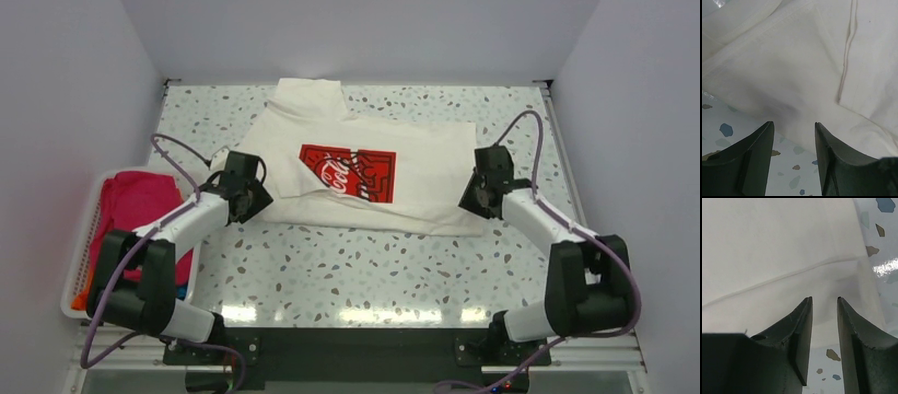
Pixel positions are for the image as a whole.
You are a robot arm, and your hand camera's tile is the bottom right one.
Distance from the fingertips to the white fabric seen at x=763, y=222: 9.4 centimetres.
